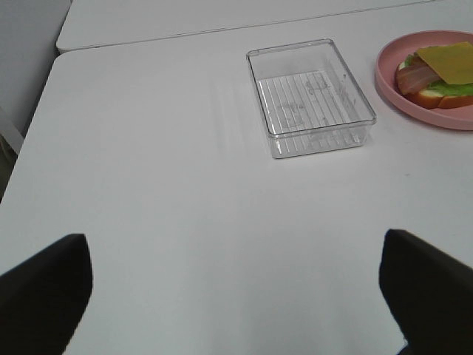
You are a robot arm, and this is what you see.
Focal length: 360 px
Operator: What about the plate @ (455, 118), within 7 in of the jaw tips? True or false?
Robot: False
